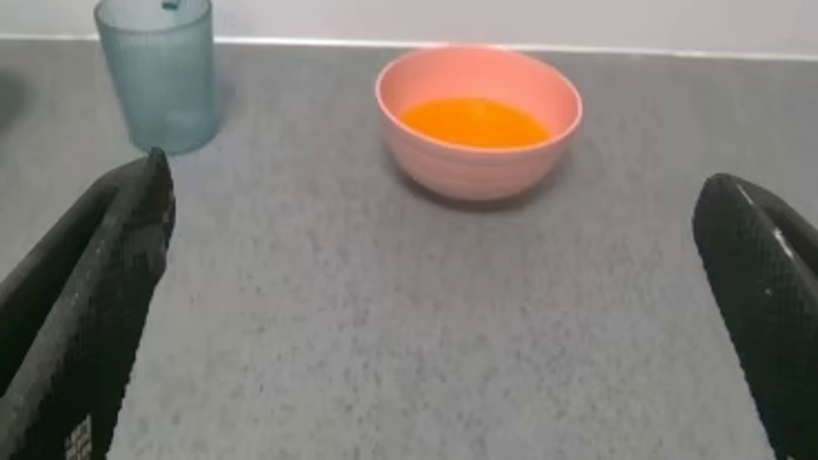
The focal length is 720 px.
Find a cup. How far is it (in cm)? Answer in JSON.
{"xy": [156, 67], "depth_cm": 51.6}
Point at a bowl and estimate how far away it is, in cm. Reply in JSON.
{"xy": [476, 123], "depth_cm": 56.9}
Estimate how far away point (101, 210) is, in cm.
10.3
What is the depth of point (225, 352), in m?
0.42
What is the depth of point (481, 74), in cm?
57.8
